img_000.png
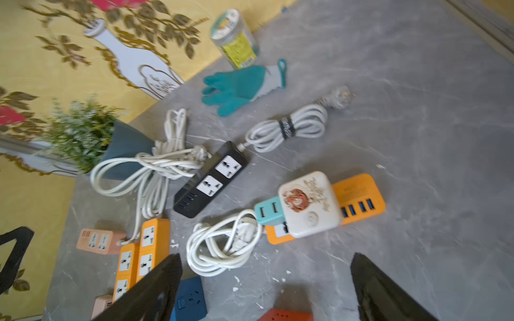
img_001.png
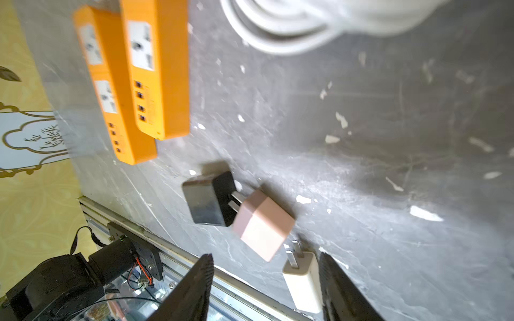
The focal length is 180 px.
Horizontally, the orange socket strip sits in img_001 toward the left.
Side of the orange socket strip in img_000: right.
